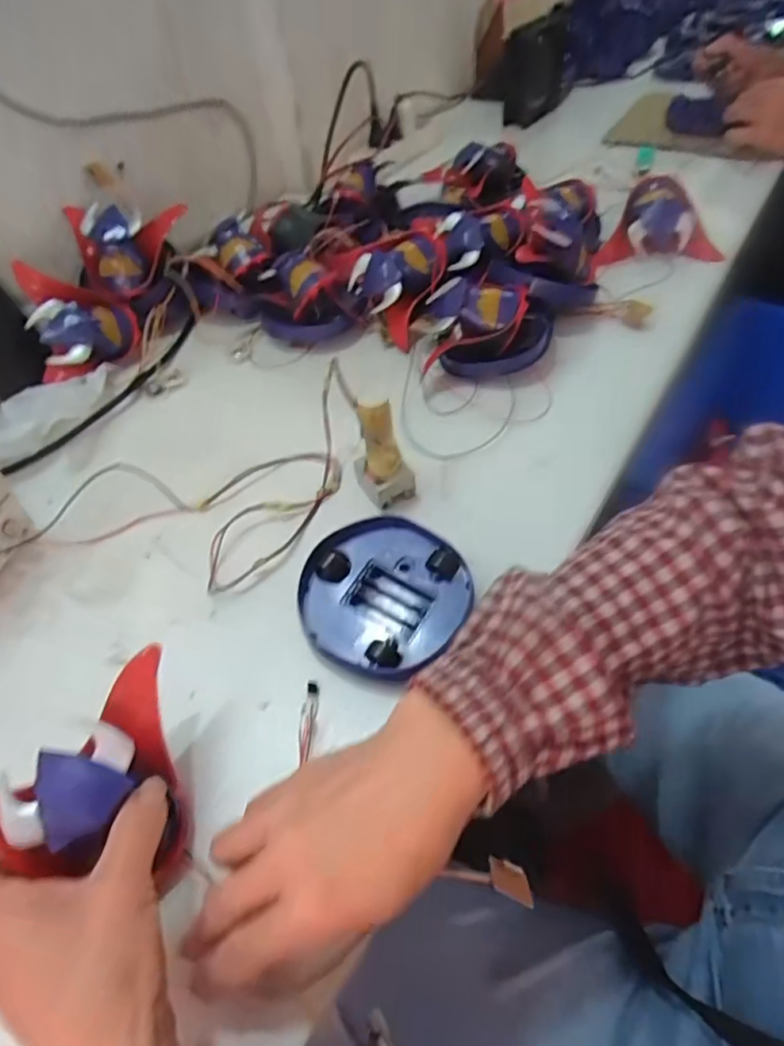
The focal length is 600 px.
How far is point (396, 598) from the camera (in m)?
0.377
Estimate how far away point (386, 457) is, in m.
0.429
